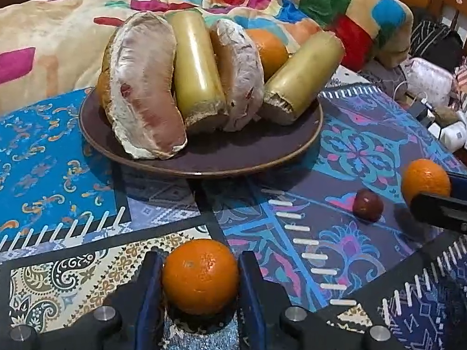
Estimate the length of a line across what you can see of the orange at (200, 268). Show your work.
Physical span ≈ 3.2 cm
Edge pixels: (200, 238), (200, 315)
Span in pixels = 315 - 238 = 77 px
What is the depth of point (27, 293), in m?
0.123
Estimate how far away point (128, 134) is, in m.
0.166
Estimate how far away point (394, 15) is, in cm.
46.9
